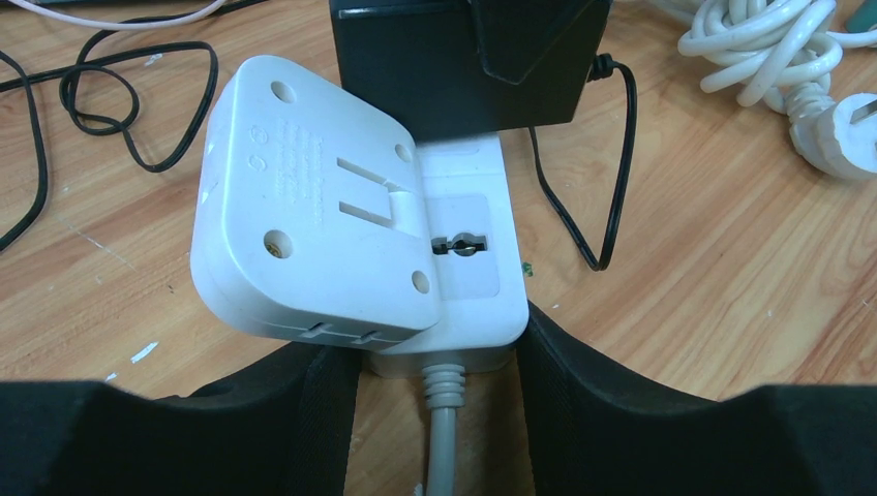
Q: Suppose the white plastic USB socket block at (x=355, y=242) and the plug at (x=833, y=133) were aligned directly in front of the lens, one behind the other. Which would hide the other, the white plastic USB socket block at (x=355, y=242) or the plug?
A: the white plastic USB socket block
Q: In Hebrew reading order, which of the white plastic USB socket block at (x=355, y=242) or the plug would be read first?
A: the plug
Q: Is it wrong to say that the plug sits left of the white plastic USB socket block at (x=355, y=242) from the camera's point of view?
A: yes
